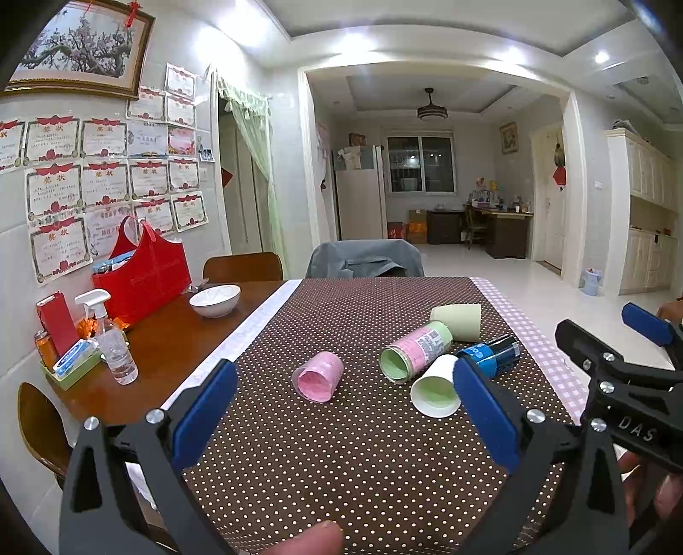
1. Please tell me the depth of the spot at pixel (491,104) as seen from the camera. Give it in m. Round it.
roughly 3.0 meters
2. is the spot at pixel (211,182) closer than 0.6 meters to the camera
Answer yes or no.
no
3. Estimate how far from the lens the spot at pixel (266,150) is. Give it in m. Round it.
roughly 2.1 meters
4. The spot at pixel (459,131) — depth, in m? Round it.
roughly 4.0 meters
